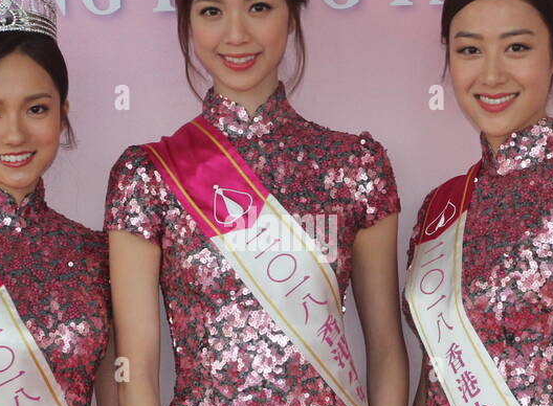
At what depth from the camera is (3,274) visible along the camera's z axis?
1924mm

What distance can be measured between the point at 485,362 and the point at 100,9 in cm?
101

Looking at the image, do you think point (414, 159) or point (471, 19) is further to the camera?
point (414, 159)

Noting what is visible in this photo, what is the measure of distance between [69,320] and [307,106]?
2.28 ft

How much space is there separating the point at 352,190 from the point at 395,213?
0.08 metres

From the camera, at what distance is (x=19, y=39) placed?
198 centimetres

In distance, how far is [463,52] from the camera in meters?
1.92

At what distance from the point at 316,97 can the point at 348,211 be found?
54 centimetres

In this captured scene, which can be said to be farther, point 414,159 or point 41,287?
point 414,159

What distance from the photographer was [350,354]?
1.91m

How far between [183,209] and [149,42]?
2.02ft

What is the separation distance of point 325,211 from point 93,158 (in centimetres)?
65

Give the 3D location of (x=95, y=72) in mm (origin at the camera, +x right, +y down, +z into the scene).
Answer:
(-323, -232, 2396)

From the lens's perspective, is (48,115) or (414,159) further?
(414,159)

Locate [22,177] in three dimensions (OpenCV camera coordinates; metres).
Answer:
(-0.37, -0.04, 1.97)

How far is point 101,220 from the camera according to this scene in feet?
7.75

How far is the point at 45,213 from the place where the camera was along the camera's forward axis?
2012 mm

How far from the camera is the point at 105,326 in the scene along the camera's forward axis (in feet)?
6.32

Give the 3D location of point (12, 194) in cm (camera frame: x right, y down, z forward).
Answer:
(-39, -1, 198)

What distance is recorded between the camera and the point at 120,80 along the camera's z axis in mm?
2396

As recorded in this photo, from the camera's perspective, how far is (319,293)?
73.1 inches
